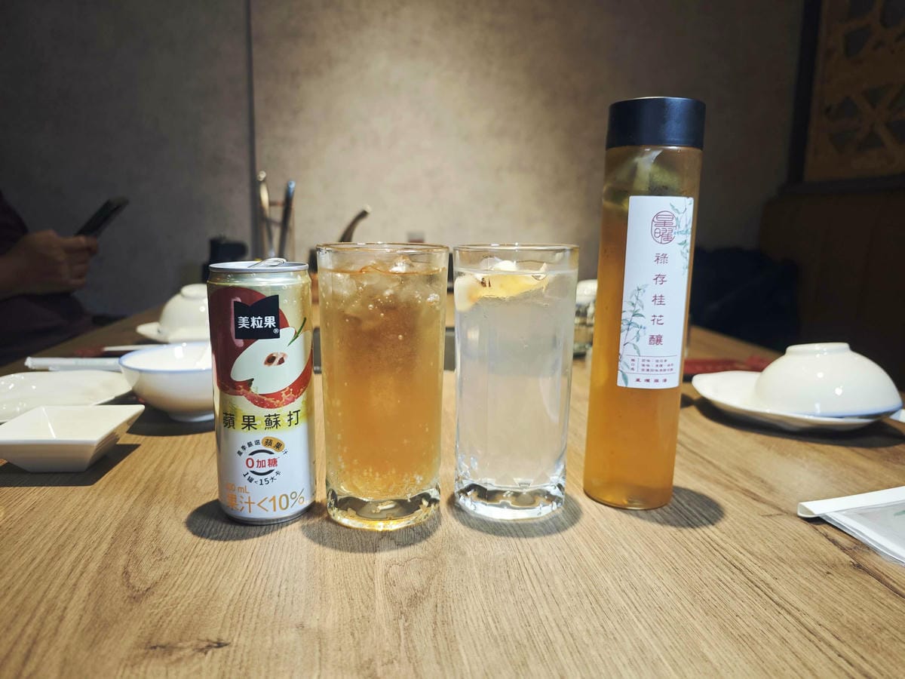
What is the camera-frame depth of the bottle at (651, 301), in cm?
36.8
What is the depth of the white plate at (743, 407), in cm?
55.3
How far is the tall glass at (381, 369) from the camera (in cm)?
35.1
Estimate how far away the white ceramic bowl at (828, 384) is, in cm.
53.7
